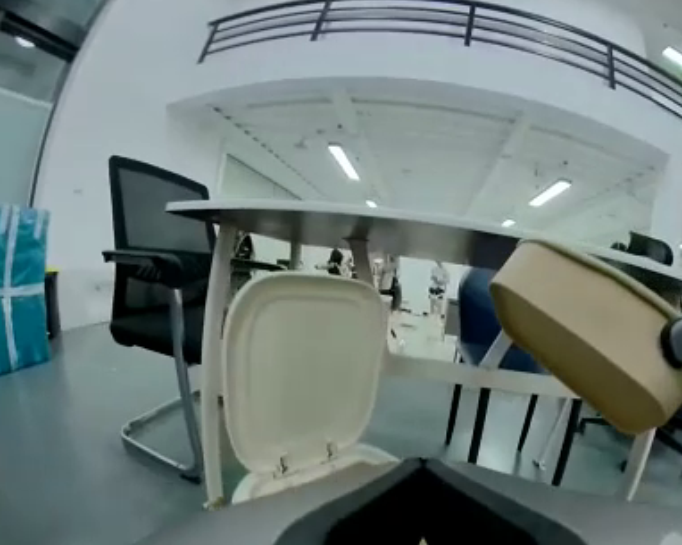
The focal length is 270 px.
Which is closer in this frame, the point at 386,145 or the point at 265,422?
the point at 265,422

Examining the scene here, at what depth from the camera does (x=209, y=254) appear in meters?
1.158

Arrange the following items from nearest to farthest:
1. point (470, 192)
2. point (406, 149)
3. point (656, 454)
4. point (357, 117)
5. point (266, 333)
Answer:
1. point (266, 333)
2. point (656, 454)
3. point (357, 117)
4. point (406, 149)
5. point (470, 192)

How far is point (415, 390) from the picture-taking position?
1.473m

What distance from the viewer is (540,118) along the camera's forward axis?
2.005 metres

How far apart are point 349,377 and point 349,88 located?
2835 mm

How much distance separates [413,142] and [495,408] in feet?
11.360

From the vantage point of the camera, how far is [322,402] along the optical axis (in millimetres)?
312

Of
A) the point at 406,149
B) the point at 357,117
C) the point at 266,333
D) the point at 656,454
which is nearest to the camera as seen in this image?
the point at 266,333

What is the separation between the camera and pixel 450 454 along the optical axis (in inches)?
32.63

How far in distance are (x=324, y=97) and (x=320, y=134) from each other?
3.192 ft

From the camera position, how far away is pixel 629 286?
94 mm

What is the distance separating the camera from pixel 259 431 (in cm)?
27.5

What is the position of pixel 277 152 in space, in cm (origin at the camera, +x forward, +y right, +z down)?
(483.1, -114.8, -208.5)

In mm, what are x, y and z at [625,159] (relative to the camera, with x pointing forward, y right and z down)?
(1988, 3070, -1551)

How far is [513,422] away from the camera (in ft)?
3.374

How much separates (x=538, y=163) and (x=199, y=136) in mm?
4428

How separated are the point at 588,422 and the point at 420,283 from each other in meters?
5.416

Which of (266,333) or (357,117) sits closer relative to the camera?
(266,333)

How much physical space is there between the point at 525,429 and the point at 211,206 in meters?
1.279

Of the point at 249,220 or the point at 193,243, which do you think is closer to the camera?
the point at 249,220

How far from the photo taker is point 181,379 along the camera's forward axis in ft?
2.078

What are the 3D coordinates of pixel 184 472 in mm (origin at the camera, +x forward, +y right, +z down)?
(753, -583, 633)
